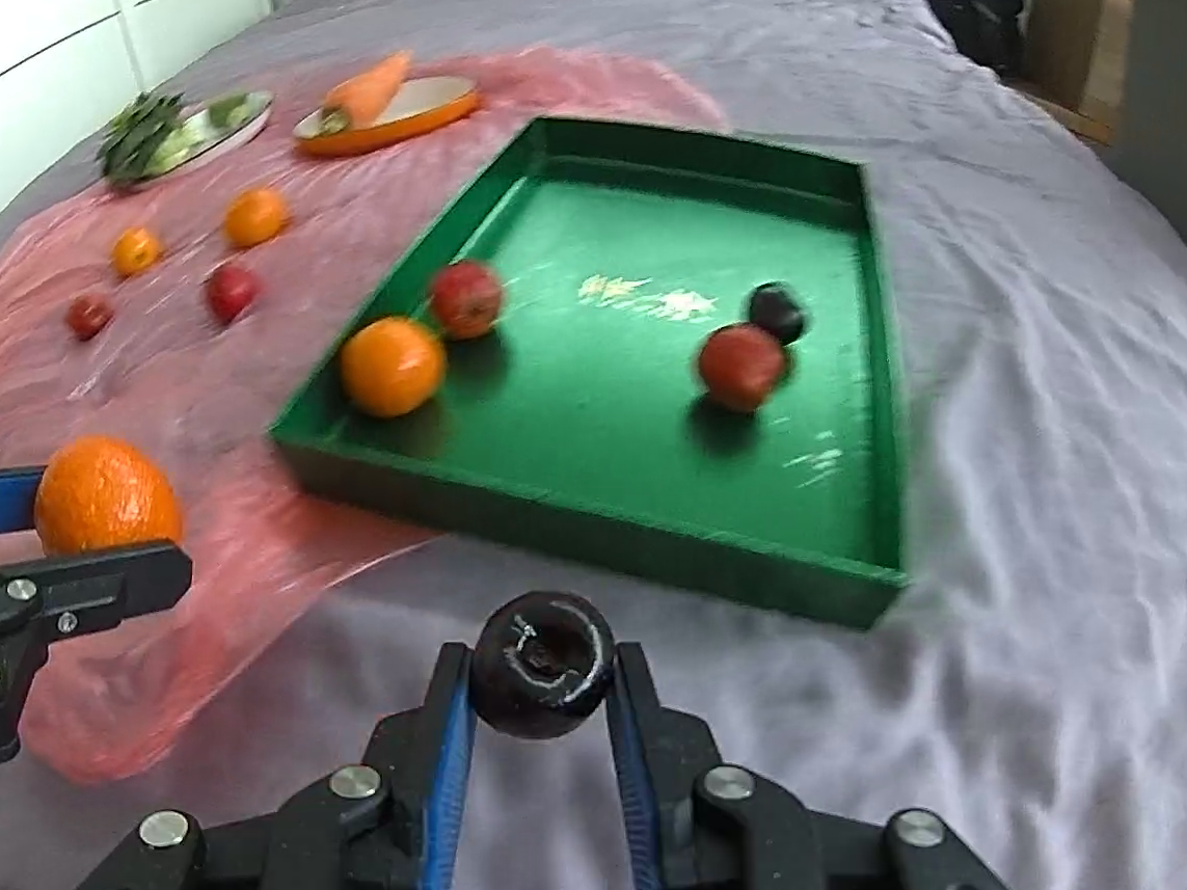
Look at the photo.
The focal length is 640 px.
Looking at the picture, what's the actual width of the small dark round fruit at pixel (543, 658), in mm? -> 24
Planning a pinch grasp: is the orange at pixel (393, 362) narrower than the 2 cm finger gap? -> No
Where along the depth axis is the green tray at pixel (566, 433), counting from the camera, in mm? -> 244
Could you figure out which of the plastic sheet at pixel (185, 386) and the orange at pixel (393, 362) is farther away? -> plastic sheet
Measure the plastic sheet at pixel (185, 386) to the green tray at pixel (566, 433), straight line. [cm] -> 19.1
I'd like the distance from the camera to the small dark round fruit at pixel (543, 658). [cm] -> 10.6
